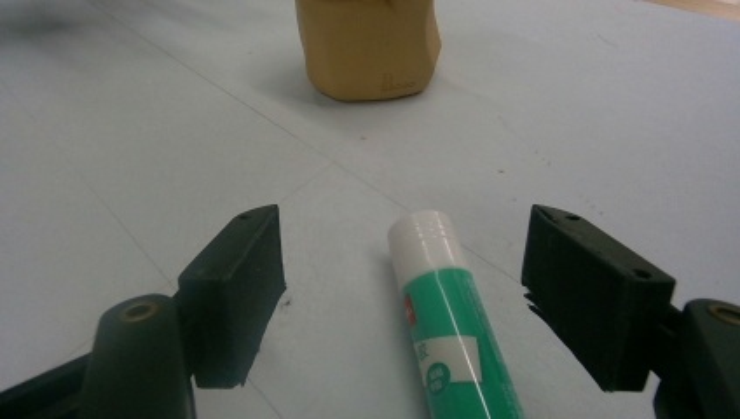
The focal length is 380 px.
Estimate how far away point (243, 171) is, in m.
0.192
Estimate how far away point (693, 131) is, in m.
0.206
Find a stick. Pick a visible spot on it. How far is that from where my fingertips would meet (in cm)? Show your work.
Where the fingertips would meet: pixel (399, 231), depth ≈ 11.2 cm
Stick: pixel (445, 332), depth ≈ 11.3 cm
Ahead = object depth − fingertip depth = 11.3 − 11.2 = 0.1 cm
Right of the fingertips ≈ 1.4 cm
Down from the fingertips ≈ 3.0 cm
Straight-line distance = √(ahead² + right² + down²) = √(0.1² + 1.4² + 3.0²) = 3.3 cm
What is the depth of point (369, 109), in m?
0.223
